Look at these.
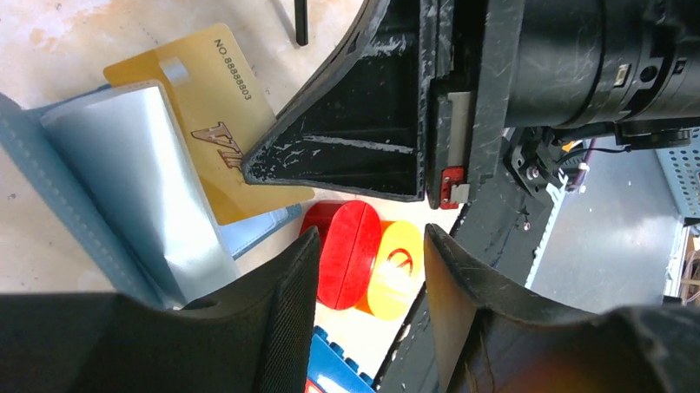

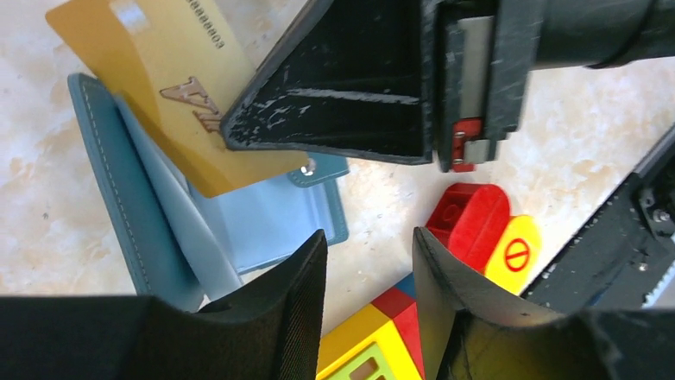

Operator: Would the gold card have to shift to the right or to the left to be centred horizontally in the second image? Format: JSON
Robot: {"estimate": "right"}
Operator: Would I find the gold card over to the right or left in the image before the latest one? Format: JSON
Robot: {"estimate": "left"}
